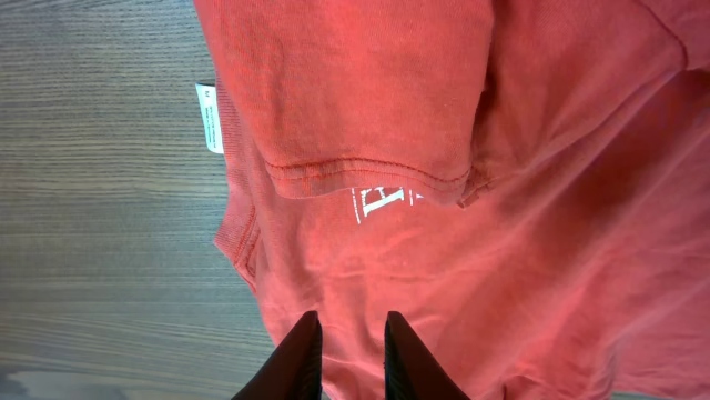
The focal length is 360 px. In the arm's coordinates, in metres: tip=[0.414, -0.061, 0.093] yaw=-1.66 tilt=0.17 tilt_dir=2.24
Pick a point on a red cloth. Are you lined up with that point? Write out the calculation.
Red cloth: pixel (511, 111)
Where the gripper would land: (377, 178)
Error right in the image ≈ 0.057 m
Error up in the image ≈ 0.028 m
Image right, in the arm's axes = (cos(yaw), sin(yaw)) = (cos(-1.66), sin(-1.66)) = (-0.089, -0.996)
Image up, in the arm's axes = (-sin(yaw), cos(yaw)) = (0.996, -0.089)
Move = error right · image right + error up · image up = 0.057 · (-0.089, -0.996) + 0.028 · (0.996, -0.089) = (0.023, -0.059) m
Goal = tip + move = (0.414, -0.061) + (0.023, -0.059) = (0.437, -0.120) m
Distance to move = √(0.023² + (-0.059)²) = 0.063 m
Lined up (within 0.02 m)? 0.063 ≥ 0.02, so no
